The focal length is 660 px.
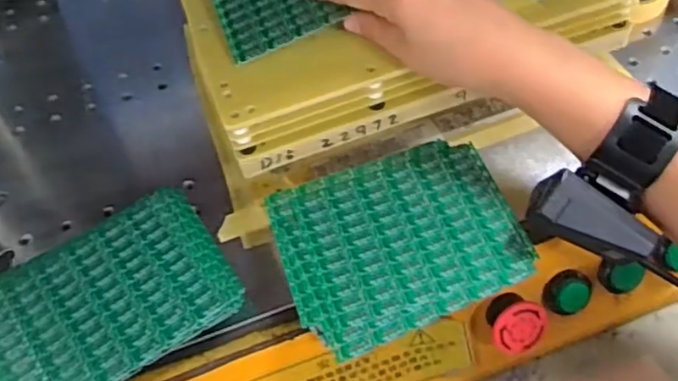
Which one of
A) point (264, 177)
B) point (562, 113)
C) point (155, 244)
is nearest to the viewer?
point (562, 113)

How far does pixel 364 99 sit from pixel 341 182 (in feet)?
0.187

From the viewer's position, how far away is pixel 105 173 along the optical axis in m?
0.711

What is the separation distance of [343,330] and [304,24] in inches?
7.84

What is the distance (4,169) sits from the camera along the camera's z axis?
63.5 cm

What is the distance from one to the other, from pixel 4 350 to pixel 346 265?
0.650 ft

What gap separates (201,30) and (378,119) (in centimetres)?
13.7

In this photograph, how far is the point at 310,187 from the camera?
43.5 centimetres

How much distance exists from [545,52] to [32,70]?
497mm

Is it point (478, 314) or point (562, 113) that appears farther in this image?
point (478, 314)

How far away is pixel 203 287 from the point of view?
39.5cm

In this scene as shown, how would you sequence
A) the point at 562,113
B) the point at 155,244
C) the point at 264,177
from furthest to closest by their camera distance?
the point at 264,177 > the point at 155,244 > the point at 562,113

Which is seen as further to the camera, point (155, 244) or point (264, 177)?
point (264, 177)

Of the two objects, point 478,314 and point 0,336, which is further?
point 478,314

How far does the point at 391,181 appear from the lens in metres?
0.427

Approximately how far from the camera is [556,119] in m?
0.368

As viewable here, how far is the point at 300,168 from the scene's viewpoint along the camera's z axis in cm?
48.3

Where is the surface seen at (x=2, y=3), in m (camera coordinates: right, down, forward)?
(-0.320, -0.178, 0.657)

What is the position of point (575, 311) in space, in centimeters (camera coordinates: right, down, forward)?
(16.0, 8.2, 44.0)

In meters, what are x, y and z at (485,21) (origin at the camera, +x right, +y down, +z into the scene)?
(0.083, -0.095, 0.369)

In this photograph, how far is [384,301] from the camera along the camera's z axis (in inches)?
14.86

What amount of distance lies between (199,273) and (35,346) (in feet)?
0.319

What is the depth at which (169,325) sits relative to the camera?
0.382 meters
